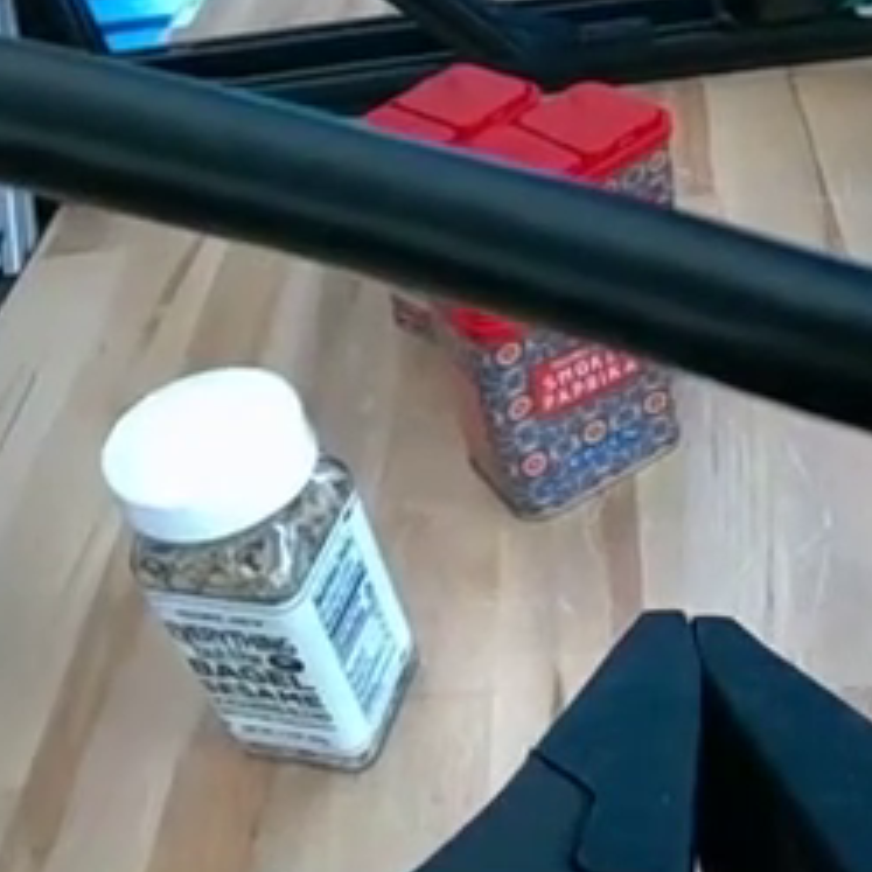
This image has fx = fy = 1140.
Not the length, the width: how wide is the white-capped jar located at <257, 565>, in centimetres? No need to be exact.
5 cm
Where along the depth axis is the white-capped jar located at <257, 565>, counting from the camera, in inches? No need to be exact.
10 in
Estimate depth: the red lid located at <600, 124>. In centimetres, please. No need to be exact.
38 cm
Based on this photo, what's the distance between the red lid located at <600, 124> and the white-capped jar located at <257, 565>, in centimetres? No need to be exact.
20 cm
